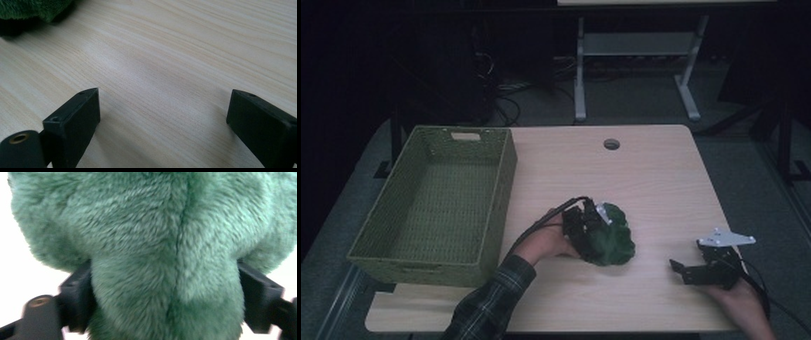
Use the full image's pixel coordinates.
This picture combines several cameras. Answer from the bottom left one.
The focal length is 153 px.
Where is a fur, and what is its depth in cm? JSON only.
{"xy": [158, 242], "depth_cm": 6.9}
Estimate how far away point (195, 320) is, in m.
0.070
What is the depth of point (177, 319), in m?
0.070
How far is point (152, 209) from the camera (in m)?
0.067
